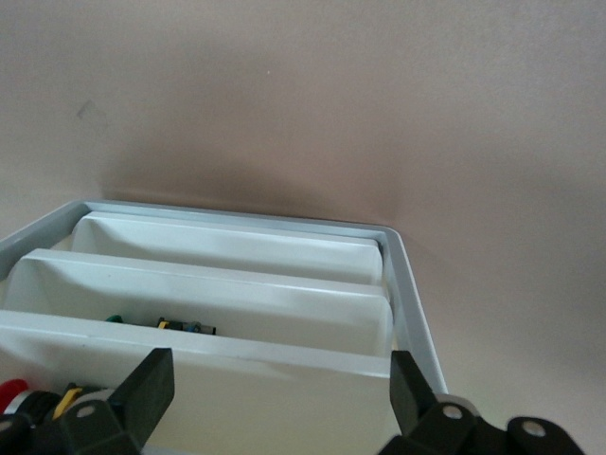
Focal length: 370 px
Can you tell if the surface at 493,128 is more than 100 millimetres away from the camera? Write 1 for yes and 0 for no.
1
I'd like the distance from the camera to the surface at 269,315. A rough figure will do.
Somewhere near 26 centimetres.
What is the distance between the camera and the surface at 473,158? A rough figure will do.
The depth is 28 centimetres.
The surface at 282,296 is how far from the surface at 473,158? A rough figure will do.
Around 18 centimetres.
